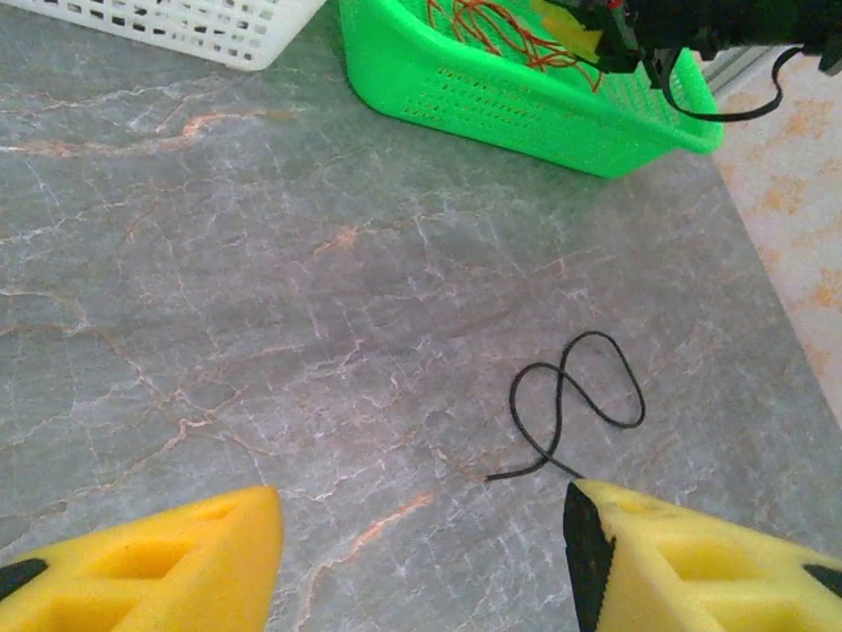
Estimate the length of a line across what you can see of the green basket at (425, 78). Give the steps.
Physical size ≈ 31.6 cm
Edge pixels: (343, 37), (708, 152)
Size in the image = √((708 - 343)² + (152 - 37)²) = 383 px
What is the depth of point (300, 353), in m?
0.289
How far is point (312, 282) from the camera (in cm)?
31.1
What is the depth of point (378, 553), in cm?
26.5
